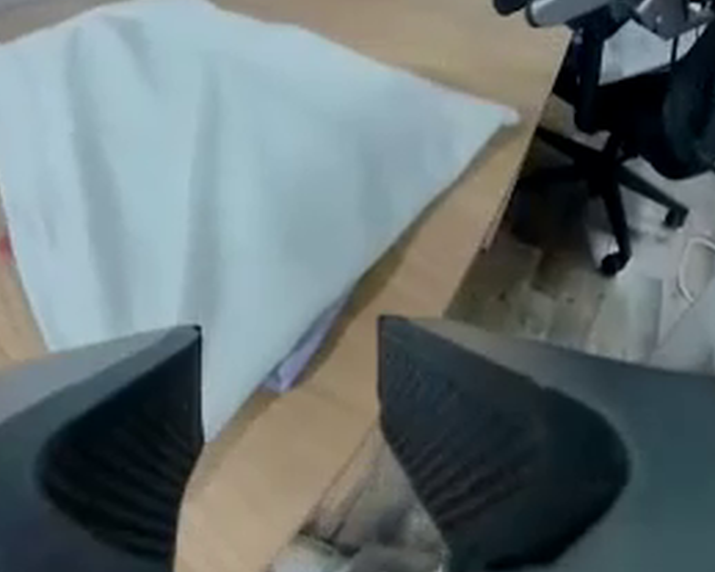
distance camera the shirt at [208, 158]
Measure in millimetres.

Its depth is about 239 millimetres.

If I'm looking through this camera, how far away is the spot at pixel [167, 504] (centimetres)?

The spot at pixel [167, 504] sits about 9.0 centimetres away.

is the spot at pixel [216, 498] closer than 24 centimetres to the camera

Yep

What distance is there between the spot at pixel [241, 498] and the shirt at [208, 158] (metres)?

About 0.185 metres apart.

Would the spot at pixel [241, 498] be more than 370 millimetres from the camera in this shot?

Nope

